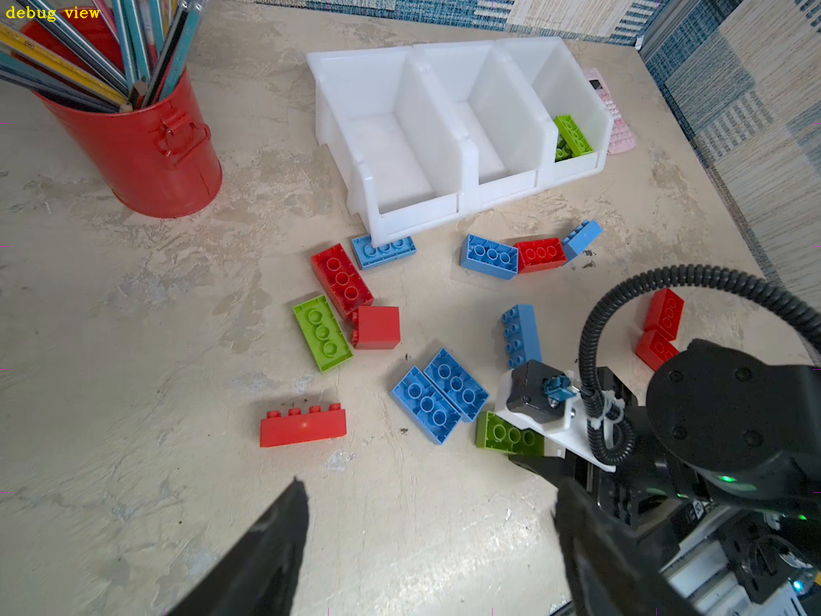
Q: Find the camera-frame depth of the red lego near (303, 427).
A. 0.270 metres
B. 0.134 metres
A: A
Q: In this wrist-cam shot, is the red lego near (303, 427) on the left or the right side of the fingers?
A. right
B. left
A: B
